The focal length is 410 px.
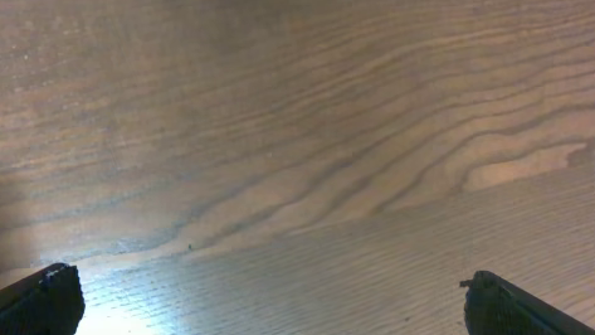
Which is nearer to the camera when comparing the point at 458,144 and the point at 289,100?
the point at 289,100

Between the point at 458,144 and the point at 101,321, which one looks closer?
the point at 101,321

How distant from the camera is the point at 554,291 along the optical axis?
365 millimetres

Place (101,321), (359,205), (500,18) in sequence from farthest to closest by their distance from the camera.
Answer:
1. (500,18)
2. (359,205)
3. (101,321)

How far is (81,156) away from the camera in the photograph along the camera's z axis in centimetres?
26.0

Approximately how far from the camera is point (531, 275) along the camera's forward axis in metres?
0.36

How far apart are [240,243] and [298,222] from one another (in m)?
0.04

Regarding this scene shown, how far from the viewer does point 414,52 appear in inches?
12.57

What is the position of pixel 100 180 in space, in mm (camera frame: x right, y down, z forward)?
(-132, 9, 264)

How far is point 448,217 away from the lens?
1.097 feet

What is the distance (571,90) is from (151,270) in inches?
14.56

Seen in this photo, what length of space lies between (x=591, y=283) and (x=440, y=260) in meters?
0.15

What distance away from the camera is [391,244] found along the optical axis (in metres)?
0.32

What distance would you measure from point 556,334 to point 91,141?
266 mm

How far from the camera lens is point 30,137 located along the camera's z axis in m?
0.25

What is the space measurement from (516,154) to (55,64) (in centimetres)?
35.6

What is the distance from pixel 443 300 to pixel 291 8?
255 millimetres

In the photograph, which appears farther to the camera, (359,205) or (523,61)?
(523,61)

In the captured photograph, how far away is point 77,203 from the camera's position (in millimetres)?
261

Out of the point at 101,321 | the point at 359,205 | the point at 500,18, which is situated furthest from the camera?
the point at 500,18

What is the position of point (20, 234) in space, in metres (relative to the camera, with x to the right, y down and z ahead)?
(-0.180, 0.044, 0.253)

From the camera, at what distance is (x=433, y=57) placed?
324 mm

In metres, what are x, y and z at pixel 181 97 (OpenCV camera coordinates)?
(-0.080, -0.048, 0.275)
